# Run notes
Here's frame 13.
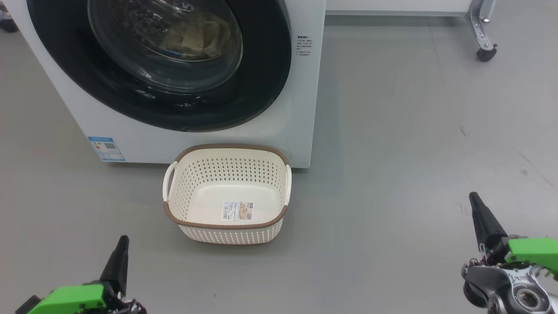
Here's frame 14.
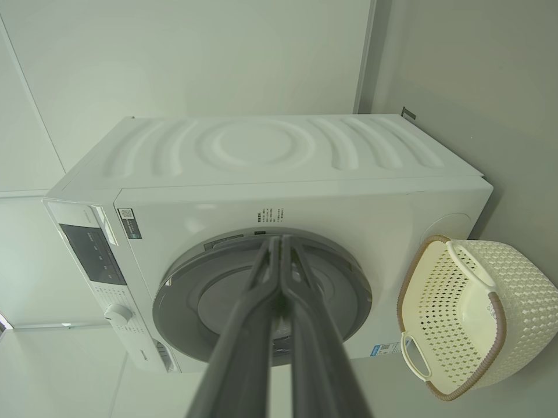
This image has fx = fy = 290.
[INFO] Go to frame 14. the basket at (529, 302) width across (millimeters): 303
